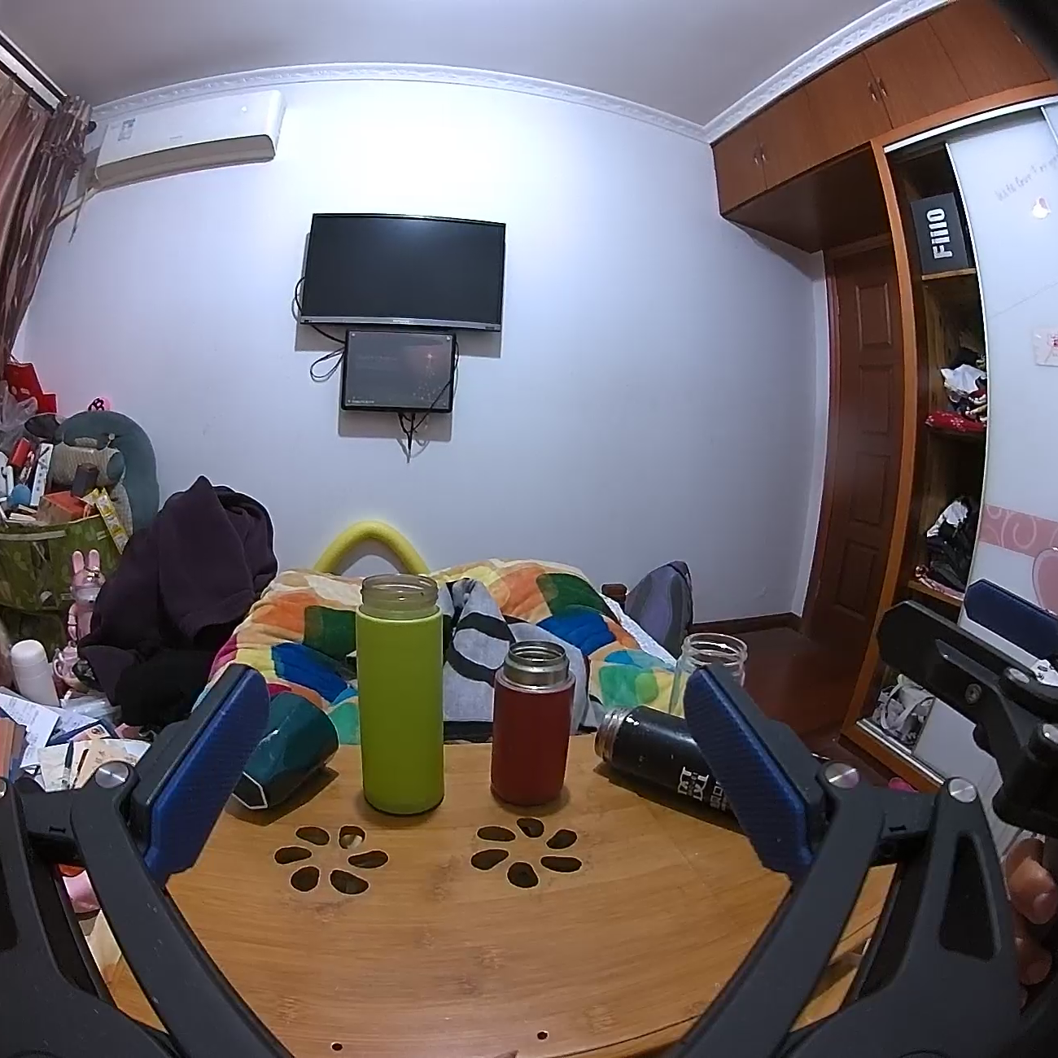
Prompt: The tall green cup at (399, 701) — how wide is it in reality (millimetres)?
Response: My estimate is 60mm.

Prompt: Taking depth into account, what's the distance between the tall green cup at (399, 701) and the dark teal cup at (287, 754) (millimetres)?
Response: Roughly 103mm.

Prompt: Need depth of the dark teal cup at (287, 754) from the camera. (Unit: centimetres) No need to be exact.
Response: Looks like 33cm.

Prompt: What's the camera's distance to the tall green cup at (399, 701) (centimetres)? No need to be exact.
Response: The tall green cup at (399, 701) sits about 33cm away.

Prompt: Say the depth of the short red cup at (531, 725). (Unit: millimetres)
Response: Looks like 343mm.

